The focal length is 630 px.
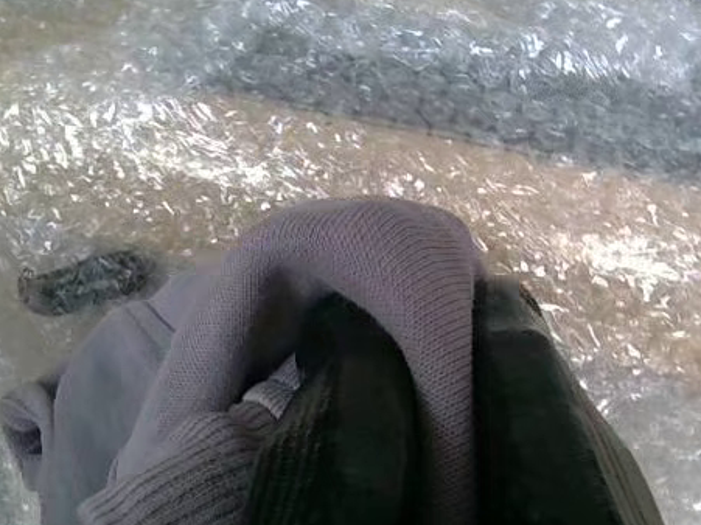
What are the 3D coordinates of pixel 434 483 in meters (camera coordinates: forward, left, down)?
(0.063, -0.008, 0.022)

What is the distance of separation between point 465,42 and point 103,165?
0.13 metres

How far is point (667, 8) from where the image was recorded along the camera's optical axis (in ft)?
0.60

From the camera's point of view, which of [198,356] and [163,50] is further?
[163,50]

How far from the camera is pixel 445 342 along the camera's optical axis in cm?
6.7

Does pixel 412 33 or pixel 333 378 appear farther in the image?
pixel 412 33

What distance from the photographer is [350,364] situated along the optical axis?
2.69 inches

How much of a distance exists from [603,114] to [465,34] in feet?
0.17

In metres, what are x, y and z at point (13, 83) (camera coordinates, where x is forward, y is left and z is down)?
(0.215, 0.113, -0.060)

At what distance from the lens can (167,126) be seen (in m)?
0.21

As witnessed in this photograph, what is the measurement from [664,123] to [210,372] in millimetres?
162

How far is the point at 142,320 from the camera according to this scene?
0.424 ft

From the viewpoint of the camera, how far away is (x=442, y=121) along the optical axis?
0.20 metres

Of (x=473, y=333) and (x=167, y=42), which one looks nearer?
(x=473, y=333)

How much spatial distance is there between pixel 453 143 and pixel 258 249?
0.12 meters

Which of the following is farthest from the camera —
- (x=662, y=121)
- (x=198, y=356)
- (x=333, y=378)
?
(x=662, y=121)

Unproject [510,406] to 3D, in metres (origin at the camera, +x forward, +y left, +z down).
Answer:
(0.061, -0.015, 0.014)

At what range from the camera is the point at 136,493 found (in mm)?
69

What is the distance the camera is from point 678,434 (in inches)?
7.36

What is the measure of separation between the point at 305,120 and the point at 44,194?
0.316 feet

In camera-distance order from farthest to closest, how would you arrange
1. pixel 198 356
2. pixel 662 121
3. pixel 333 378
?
pixel 662 121
pixel 198 356
pixel 333 378

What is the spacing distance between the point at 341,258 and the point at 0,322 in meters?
0.21

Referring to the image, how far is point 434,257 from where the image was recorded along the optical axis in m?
0.07
